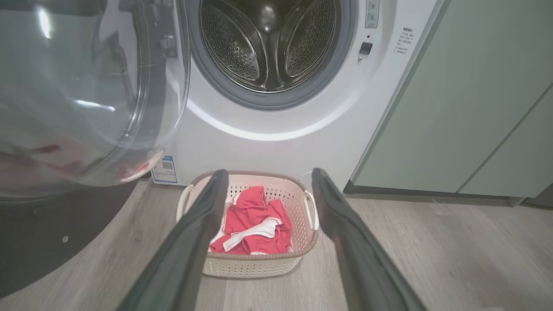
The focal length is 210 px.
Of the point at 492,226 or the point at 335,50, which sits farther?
the point at 492,226

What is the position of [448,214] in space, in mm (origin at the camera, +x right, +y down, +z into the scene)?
(696, 202, 835)

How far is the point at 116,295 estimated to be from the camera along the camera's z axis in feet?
1.496

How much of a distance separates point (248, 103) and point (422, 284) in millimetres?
700

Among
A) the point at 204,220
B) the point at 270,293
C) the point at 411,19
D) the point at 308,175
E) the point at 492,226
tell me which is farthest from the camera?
the point at 492,226

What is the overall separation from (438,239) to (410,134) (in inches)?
16.24

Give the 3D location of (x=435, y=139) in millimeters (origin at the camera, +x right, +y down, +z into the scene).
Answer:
(476, -77, 621)

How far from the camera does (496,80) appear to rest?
0.510 metres

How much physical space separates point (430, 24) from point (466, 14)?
7.5 cm

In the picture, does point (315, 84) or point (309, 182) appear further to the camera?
point (309, 182)

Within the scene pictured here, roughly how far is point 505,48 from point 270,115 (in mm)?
583

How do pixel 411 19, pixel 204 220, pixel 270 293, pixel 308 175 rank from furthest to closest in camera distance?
pixel 308 175 → pixel 270 293 → pixel 411 19 → pixel 204 220

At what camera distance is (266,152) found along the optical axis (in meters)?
0.607

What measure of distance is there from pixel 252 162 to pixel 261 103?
0.181 m

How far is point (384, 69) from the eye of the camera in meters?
0.470

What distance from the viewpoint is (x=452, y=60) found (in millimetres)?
476

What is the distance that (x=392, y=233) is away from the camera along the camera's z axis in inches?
28.20

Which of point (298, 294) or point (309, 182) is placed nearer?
point (298, 294)

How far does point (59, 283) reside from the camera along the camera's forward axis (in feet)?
1.492

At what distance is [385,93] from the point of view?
50.8 centimetres

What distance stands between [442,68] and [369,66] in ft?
0.594

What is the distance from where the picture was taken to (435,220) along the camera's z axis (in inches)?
31.32

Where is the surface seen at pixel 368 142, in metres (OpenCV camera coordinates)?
(0.263, -0.064, 0.602)
